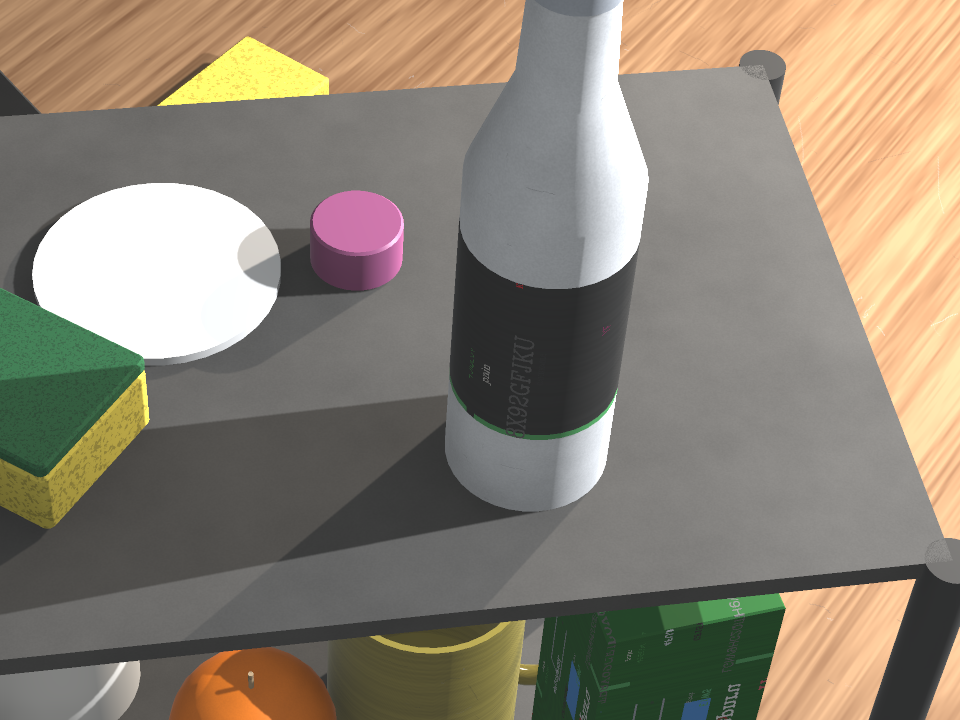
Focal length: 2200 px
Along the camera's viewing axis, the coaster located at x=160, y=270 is 85.4 cm out.
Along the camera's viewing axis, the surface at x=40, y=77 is 138.9 cm out.
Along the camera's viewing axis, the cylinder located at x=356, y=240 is 84.7 cm out.
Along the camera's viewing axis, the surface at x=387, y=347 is 83.9 cm out.
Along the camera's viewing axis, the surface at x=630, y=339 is 84.9 cm out.
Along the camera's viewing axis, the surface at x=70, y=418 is 76.1 cm out.
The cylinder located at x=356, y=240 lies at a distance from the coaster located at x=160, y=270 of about 7.8 cm.
